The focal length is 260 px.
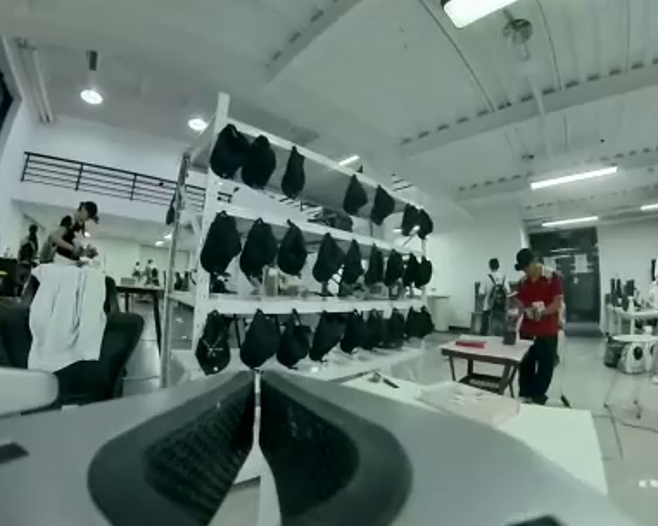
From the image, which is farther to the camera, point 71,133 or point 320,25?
point 71,133

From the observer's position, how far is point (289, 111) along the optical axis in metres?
2.232

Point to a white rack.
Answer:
(304, 269)

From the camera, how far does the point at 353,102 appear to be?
241.2 cm

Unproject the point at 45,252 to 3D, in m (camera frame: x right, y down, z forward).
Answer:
(-2.992, -0.052, 1.768)

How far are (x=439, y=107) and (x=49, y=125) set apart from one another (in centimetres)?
802.6

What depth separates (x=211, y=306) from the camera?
967 mm

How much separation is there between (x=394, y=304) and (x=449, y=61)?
2018 millimetres

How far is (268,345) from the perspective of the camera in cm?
106.1

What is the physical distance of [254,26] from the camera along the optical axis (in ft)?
4.642

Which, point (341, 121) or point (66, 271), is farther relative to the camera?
point (341, 121)

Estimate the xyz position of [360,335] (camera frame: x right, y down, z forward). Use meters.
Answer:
(0.184, 0.412, 1.517)

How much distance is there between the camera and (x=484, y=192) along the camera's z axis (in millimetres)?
4385

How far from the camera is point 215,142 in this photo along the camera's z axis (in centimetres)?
98.3

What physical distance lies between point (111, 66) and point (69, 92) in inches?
61.83

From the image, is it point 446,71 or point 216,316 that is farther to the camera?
point 446,71

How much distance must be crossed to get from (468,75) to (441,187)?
2.514 meters

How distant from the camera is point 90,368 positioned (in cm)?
66.4
